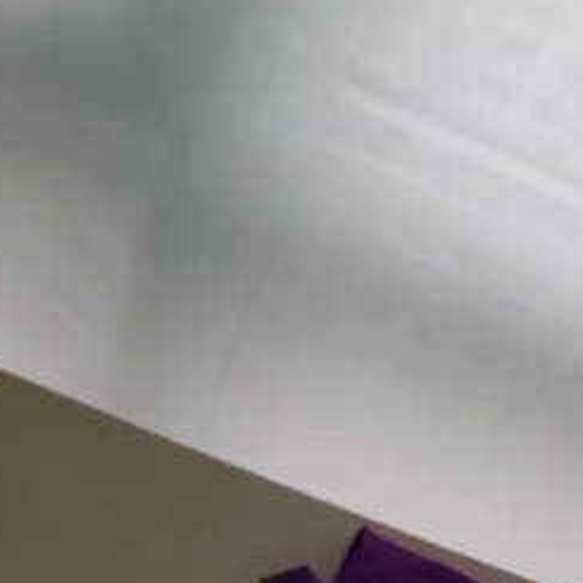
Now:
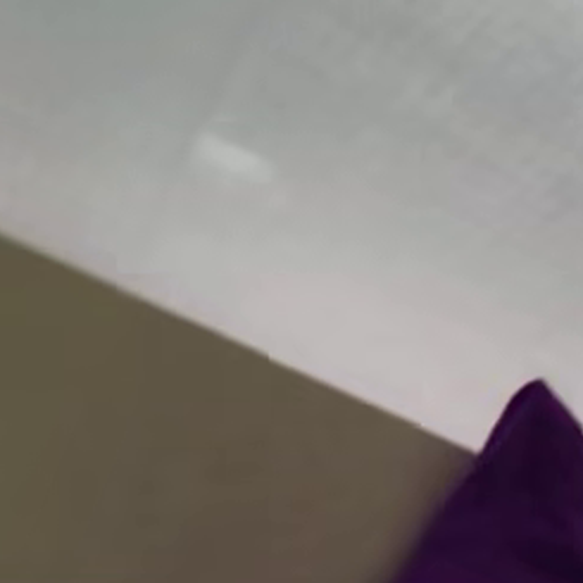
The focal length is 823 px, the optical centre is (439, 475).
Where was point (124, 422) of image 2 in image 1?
[216, 508]
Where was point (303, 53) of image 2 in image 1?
[282, 334]
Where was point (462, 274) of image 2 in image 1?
[372, 434]
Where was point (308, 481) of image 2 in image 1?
[306, 537]
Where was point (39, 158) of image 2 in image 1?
[162, 394]
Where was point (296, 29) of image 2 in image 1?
[278, 324]
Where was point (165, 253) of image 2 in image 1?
[227, 442]
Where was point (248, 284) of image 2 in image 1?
[269, 455]
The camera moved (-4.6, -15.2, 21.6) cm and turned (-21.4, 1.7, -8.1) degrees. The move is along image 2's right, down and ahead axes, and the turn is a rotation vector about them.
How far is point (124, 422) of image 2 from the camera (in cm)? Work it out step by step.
Match in image 1: (216, 508)
Lens distortion: too large to triangulate
Depth by eye ≈ 21.0 cm
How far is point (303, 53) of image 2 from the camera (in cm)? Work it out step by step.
Match in image 1: (282, 334)
Lens distortion: too large to triangulate
Depth by eye ≈ 17.5 cm
